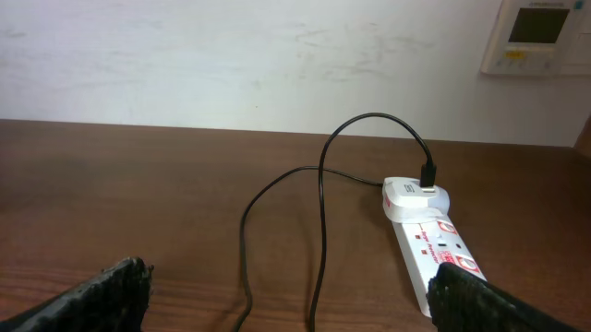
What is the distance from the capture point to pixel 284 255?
13.01 inches

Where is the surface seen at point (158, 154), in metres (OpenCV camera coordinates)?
(-0.238, -0.019, 0.529)

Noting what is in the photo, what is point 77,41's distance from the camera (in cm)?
55.7

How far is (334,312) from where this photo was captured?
27.3cm

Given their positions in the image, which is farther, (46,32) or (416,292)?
(46,32)

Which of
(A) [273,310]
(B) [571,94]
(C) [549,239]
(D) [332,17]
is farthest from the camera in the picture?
(B) [571,94]

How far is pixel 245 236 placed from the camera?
355 millimetres

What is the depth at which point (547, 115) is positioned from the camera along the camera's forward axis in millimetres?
591

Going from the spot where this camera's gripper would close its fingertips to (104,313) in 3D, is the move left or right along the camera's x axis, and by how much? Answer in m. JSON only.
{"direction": "left", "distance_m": 0.047}

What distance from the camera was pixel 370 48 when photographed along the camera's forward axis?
0.54 meters

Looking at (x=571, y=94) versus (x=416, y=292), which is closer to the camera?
(x=416, y=292)

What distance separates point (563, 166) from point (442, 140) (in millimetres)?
206

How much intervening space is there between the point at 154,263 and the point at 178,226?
59 mm

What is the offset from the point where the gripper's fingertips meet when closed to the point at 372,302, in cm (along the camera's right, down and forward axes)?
(7.6, 9.5, 18.8)

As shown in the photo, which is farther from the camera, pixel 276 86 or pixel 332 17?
pixel 276 86

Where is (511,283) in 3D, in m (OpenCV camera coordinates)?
(0.226, 0.123, 0.307)

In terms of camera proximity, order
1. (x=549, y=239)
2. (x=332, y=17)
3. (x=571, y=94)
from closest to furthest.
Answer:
(x=549, y=239), (x=332, y=17), (x=571, y=94)

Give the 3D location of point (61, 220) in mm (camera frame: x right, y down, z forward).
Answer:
(-286, 69, 368)

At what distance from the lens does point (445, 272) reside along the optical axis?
89mm

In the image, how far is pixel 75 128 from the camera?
24.16 inches

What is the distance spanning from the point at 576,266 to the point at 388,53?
408 millimetres

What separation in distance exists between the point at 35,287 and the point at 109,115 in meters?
0.43

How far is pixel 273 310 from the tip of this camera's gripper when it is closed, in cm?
20.3

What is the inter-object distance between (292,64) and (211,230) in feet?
1.15

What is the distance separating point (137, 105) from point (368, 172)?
0.48 metres

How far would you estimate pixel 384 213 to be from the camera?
0.40 meters

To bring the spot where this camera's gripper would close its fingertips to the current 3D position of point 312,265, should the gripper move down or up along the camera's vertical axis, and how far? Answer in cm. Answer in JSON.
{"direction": "down", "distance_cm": 7.2}
